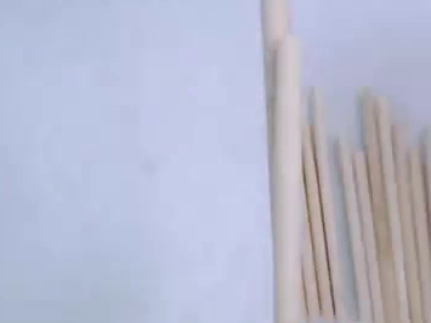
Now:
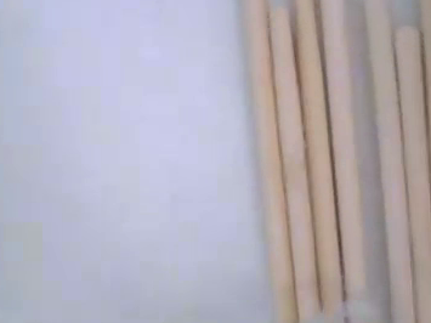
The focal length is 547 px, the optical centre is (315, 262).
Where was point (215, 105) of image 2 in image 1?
[264, 191]
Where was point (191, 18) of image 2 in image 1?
[252, 149]
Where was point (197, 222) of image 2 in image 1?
[254, 252]
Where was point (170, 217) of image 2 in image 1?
[240, 250]
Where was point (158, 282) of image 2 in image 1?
[232, 285]
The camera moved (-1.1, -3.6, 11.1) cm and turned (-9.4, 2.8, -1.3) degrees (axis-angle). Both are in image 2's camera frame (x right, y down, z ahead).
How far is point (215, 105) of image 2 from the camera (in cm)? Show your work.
Match in image 1: (264, 191)
Lens distortion: small
Corrected for the turn = (264, 191) rotated by (9.4, -2.8, 1.3) degrees = (237, 95)
Shift in x = 237 - 215 = 22 px
Pixels from centre = 237 - 315 = -78 px
Depth = (focal length * move right - pixels from centre * move ahead) / shift = (547 * (-1.1) - (-78) * 11.1) / 22 = (-601.7 - (-865.8)) / 22 = 264.1 / 22 = 12.0 cm
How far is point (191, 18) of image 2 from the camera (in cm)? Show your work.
Match in image 1: (252, 149)
Lens distortion: small
Corrected for the turn = (252, 149) rotated by (9.4, -2.8, 1.3) degrees = (225, 48)
Shift in x = 225 - 191 = 34 px
Pixels from centre = 225 - 315 = -90 px
Depth = (focal length * move right - pixels from centre * move ahead) / shift = (547 * (-1.1) - (-90) * 11.1) / 34 = (-601.7 - (-999)) / 34 = 397.3 / 34 = 11.7 cm
